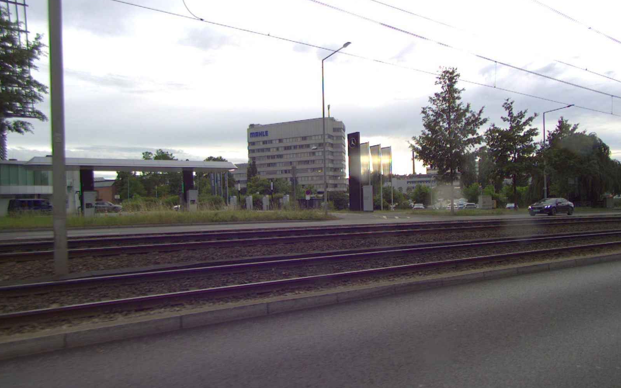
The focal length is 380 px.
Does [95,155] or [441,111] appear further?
[441,111]

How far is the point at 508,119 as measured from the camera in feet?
140

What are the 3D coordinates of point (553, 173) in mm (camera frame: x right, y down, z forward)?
(29327, -2369, 47778)

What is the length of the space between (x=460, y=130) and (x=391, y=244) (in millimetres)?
27658

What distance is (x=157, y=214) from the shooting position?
2097 cm

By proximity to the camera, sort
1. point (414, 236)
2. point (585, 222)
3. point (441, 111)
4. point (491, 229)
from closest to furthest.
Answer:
point (414, 236) < point (491, 229) < point (585, 222) < point (441, 111)

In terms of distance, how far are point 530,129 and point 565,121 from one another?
1060 cm

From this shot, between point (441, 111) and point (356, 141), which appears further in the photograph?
point (356, 141)

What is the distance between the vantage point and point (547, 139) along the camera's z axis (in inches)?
1886

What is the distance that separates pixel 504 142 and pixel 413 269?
123ft

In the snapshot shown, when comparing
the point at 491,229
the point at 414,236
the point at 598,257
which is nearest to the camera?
the point at 598,257

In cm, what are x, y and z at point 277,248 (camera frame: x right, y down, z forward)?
(-82, 129, 949)

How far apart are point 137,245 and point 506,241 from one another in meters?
11.1

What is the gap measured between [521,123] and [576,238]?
102 ft

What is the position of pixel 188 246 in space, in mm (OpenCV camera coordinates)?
(-2921, 1190, 8955)

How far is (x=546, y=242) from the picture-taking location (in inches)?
513

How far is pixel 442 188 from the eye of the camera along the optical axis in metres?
36.7

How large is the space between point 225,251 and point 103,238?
3228 mm

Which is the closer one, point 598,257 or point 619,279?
point 619,279

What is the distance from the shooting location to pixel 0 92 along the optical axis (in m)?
16.1

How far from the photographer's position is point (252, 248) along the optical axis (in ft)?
29.9

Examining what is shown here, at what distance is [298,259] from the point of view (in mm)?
8376

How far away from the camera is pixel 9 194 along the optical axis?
43769mm
